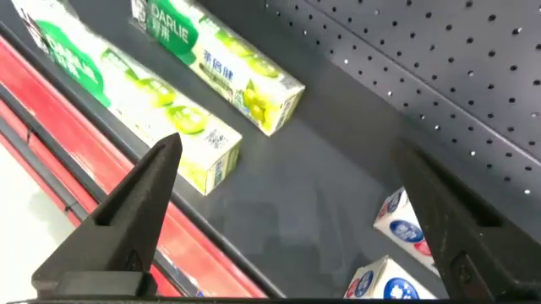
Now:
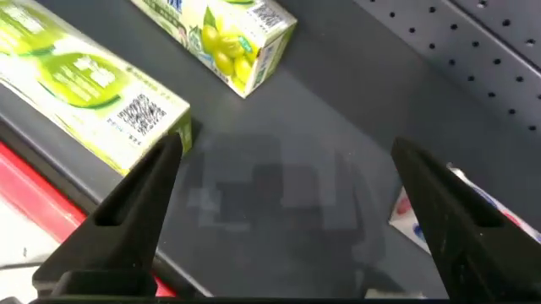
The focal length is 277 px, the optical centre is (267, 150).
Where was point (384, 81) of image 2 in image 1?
[369, 128]
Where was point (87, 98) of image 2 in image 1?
[187, 129]
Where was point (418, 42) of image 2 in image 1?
[395, 102]
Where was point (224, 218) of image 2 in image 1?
[255, 213]
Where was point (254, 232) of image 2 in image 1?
[275, 224]
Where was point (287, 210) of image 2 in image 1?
[298, 212]
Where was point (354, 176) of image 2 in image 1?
[346, 193]
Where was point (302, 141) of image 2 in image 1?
[308, 167]
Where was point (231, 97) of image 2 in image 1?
[260, 136]
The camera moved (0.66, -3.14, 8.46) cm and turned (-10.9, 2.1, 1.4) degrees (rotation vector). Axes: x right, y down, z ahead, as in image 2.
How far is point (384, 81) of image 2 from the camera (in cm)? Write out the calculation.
Match in image 1: (369, 128)
Lens distortion: small
Corrected for the turn = (369, 128) rotated by (10.9, -2.1, -1.4) degrees = (360, 72)
Parallax in x = 360 − 384 = -24 px
Pixels from centre = 360 − 267 = 93 px
Depth = (focal length × move right − pixels from centre × move ahead) / parallax = (277 × 0.66 − 93 × 8.46) / (-24) = (182.82 − 786.78) / (-24) = -603.96 / (-24) = 25.2 cm
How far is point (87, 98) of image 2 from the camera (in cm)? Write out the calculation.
Match in image 1: (187, 129)
Lens distortion: small
Corrected for the turn = (187, 129) rotated by (10.9, -2.1, -1.4) degrees = (172, 76)
Parallax in x = 172 − 87 = 85 px
Pixels from centre = 172 − 267 = -95 px
Depth = (focal length × move right − pixels from centre × move ahead) / parallax = (277 × 0.66 − (-95) × 8.46) / 85 = (182.82 − (-803.7)) / 85 = 986.52 / 85 = 11.6 cm
